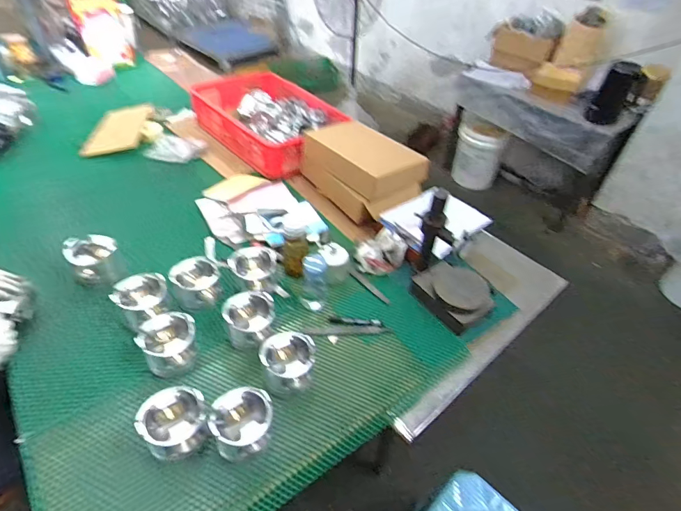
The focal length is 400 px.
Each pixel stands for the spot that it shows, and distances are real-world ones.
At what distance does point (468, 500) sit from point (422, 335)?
41.7 cm

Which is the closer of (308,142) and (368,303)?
(368,303)

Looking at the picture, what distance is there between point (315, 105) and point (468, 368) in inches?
55.09

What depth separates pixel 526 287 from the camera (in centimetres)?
152.0

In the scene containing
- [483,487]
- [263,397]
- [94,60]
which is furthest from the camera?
[94,60]

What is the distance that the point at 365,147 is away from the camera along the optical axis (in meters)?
1.664

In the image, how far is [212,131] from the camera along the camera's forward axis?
175.1 cm

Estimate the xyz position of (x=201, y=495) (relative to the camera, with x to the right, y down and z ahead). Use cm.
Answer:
(-39.9, 68.9, 114.5)

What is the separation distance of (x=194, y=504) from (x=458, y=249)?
40.52 inches

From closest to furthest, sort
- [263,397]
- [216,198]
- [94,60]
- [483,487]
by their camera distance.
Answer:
[263,397]
[483,487]
[216,198]
[94,60]

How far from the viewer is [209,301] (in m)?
1.029

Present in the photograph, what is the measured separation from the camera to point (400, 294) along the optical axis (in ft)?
3.855

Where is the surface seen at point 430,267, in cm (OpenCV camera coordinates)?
(27.3, 3.7, 120.8)

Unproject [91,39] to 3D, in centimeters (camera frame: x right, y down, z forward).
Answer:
(-136.7, -118.7, 218.9)

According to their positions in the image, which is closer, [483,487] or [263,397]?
[263,397]

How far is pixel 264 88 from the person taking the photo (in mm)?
1985

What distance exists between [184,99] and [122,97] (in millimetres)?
365

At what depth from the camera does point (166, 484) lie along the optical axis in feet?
3.593

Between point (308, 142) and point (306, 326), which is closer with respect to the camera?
point (306, 326)

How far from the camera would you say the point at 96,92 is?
7.198 feet

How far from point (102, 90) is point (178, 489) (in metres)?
2.104

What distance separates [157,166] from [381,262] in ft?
3.150

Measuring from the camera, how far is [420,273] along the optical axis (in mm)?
1212
